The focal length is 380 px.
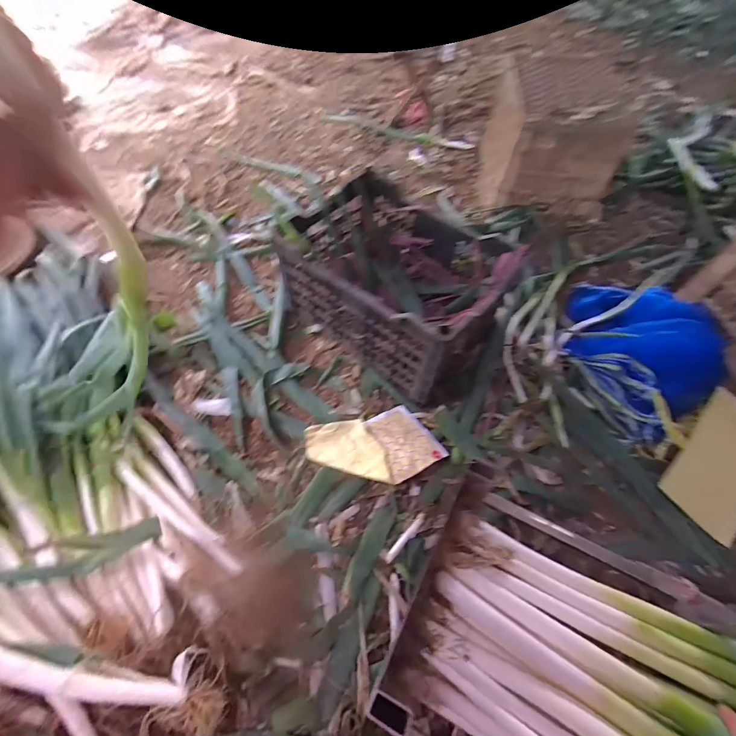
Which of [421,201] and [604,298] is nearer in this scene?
[604,298]

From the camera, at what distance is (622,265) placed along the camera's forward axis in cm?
118.2

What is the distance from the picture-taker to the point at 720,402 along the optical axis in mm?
859

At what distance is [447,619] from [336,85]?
82.93 inches

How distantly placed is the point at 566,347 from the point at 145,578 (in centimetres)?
100.4

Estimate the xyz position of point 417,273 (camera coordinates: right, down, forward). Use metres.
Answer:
(0.131, -0.248, 0.993)

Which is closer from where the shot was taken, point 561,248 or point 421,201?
point 561,248

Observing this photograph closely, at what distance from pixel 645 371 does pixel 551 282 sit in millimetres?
377

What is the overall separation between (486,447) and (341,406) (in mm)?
333

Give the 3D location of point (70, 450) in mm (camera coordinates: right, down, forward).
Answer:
(-527, 147, 670)

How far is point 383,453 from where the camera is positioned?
75.9 centimetres

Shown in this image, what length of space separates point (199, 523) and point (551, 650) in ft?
1.922

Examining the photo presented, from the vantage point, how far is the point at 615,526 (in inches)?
30.33

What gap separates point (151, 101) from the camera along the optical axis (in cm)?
161.4

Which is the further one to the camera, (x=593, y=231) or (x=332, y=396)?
(x=593, y=231)

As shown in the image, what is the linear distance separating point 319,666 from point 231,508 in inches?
12.10

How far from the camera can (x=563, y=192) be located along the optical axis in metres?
1.112

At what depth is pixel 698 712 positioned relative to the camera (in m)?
0.429

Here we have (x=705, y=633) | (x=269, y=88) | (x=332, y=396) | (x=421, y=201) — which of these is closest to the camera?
(x=705, y=633)

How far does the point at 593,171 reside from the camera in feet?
3.494

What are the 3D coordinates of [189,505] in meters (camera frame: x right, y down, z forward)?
(-0.339, 0.261, 0.720)

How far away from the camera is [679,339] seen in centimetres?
85.4

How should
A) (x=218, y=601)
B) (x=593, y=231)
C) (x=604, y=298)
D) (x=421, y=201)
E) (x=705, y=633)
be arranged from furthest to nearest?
(x=421, y=201)
(x=593, y=231)
(x=604, y=298)
(x=218, y=601)
(x=705, y=633)
